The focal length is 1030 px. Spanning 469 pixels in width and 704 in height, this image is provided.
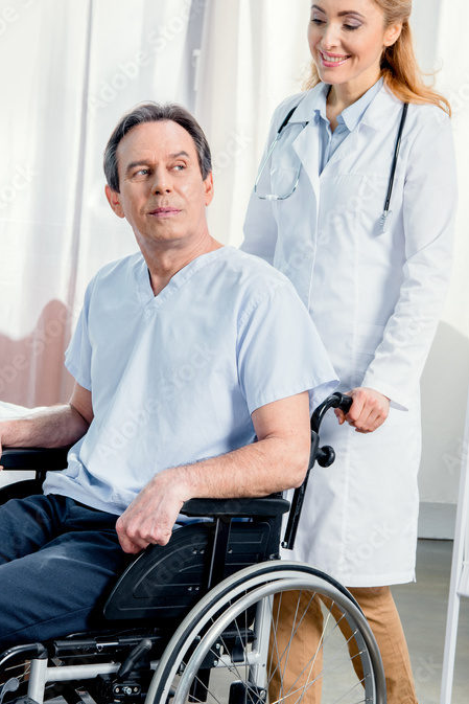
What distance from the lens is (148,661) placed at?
148cm

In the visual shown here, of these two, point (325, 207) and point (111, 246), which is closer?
point (325, 207)

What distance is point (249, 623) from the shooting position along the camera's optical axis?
164 cm

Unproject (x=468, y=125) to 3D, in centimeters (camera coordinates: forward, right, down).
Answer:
(457, 102, -99)

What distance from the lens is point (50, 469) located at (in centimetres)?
186

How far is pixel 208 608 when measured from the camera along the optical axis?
1.45m

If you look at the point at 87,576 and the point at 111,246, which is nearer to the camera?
the point at 87,576

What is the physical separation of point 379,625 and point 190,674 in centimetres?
66

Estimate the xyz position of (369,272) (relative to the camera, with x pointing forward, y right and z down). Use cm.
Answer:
(194, 25, -15)

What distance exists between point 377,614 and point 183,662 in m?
0.60

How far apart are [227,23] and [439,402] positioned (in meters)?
1.90

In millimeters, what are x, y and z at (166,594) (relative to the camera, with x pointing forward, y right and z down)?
(1492, -99, 353)

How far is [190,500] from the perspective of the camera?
4.85ft

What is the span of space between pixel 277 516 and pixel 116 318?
19.0 inches

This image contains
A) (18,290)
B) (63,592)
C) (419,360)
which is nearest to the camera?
(63,592)

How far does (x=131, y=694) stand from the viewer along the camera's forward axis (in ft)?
4.81

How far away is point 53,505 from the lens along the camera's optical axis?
5.74ft

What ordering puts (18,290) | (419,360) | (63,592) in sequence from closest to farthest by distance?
(63,592)
(419,360)
(18,290)

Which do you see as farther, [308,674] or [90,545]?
[308,674]

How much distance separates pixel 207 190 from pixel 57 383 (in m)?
2.77

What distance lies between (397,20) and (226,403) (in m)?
0.81

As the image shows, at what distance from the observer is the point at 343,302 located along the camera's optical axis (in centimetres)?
193

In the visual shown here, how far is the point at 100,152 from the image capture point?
14.7 ft
